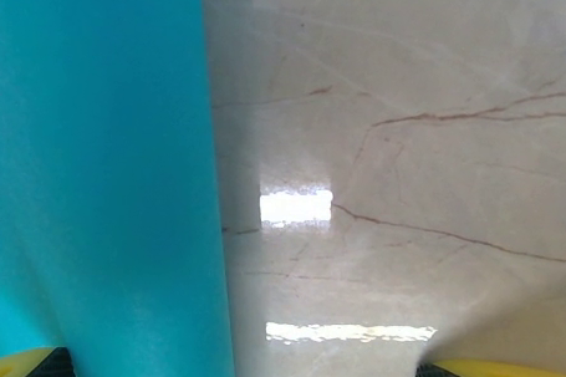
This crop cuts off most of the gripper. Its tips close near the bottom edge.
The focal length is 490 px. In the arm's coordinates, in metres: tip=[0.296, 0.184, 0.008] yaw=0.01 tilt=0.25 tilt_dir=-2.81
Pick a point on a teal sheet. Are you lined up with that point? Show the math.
Teal sheet: pixel (36, 209)
Where the gripper would land: (257, 357)
Gap right in the image: about -0.038 m
Gap up in the image: about 0.032 m
Image right, in the arm's axes = (cos(yaw), sin(yaw)) = (cos(0.01), sin(0.01)) = (1.000, 0.010)
Image up, in the arm's axes = (-sin(yaw), cos(yaw)) = (-0.010, 1.000)
Move = gap right * image right + gap up * image up = -0.038 * (1.000, 0.010) + 0.032 * (-0.010, 1.000) = (-0.038, 0.032) m
Goal = tip + move = (0.296, 0.184) + (-0.038, 0.032) = (0.258, 0.216) m
Distance to move = sqrt((-0.038)^2 + 0.032^2) = 0.050 m
Lined up (within 0.02 m)? 0.050 >= 0.02, so no
